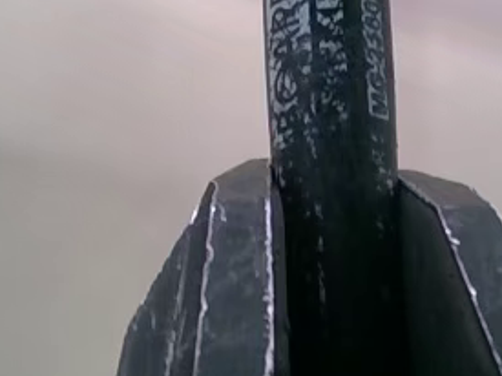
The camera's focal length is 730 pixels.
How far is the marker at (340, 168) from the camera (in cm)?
8.8
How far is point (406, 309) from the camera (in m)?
0.08
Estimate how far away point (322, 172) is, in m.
0.08
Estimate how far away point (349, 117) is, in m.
0.09
